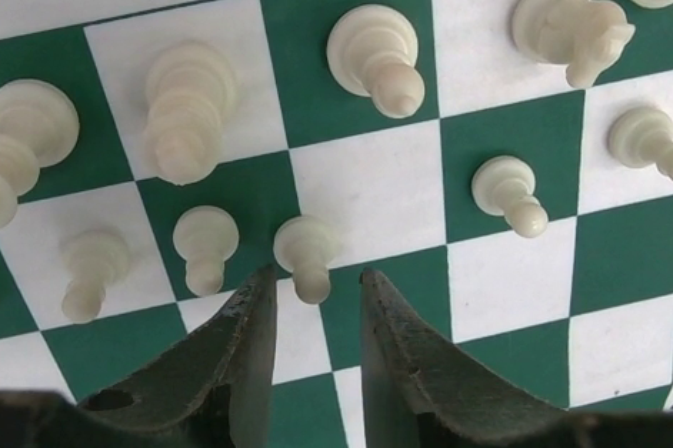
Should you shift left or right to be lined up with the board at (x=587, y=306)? Right
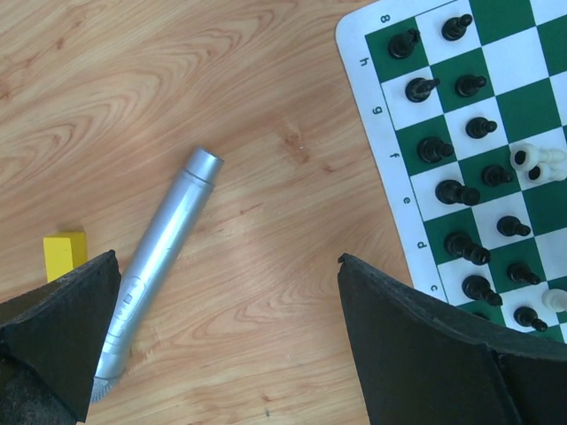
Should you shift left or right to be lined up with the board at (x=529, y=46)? Right
